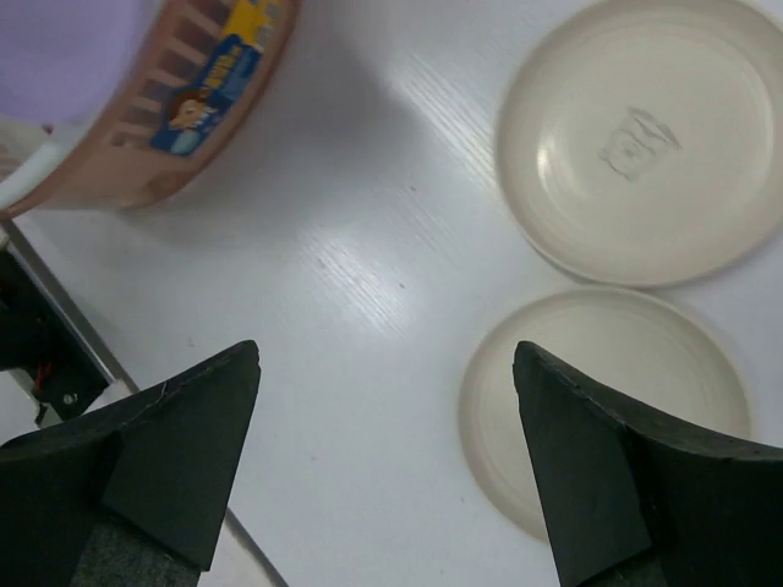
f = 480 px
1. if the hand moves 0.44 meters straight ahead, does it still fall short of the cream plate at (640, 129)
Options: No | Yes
No
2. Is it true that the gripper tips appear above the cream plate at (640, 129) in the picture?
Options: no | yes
no
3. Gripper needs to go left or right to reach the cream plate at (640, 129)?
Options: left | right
right
